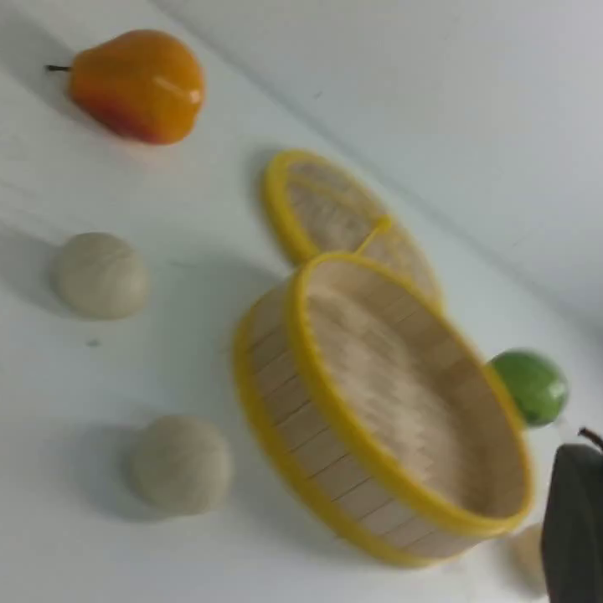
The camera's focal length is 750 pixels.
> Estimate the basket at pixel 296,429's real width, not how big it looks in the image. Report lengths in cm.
Somewhere near 19.1 centimeters.
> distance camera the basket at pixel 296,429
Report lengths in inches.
The camera is 16.6 inches from the basket at pixel 296,429.
